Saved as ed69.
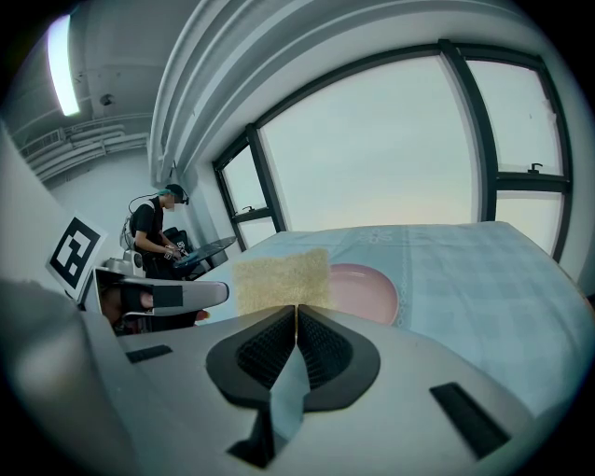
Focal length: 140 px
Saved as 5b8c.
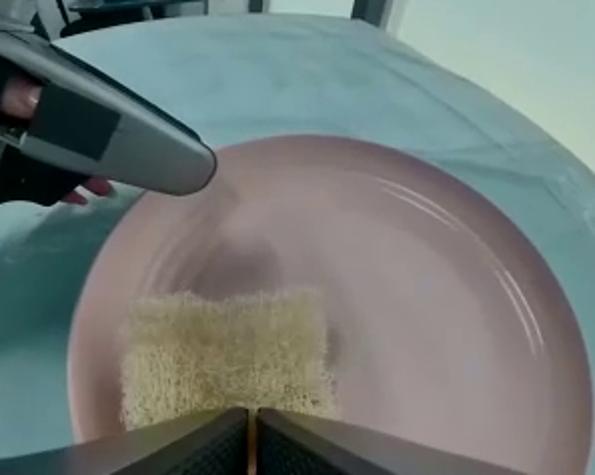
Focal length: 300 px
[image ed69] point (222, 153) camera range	153.4 centimetres.
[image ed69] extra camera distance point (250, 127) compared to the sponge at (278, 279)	99.6 centimetres.
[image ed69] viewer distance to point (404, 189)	73.7 centimetres.
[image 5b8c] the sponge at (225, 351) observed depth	12.0 centimetres.
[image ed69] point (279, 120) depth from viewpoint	103.2 centimetres.
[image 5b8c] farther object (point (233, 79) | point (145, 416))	Point (233, 79).
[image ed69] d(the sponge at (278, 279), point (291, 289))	1.5 centimetres.
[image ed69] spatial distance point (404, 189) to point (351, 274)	77.2 centimetres.
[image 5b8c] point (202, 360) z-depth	11.8 centimetres.
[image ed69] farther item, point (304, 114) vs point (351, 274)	Point (304, 114).
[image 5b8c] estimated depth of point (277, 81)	33.3 centimetres.
